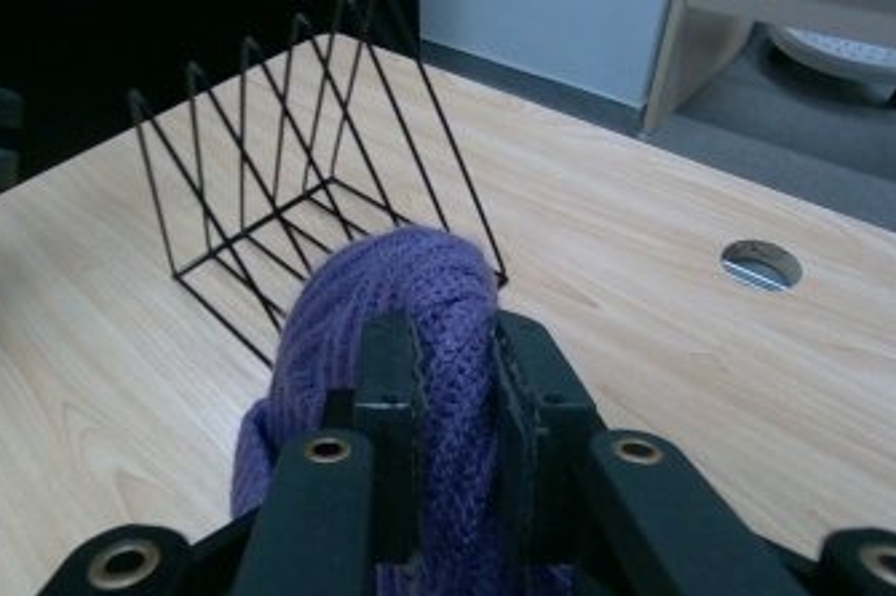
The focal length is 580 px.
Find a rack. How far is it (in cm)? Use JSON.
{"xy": [252, 220], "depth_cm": 47.5}
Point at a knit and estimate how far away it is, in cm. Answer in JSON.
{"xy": [461, 594], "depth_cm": 8.8}
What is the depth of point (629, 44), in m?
1.384
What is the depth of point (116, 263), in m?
0.456
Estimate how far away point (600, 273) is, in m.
0.400
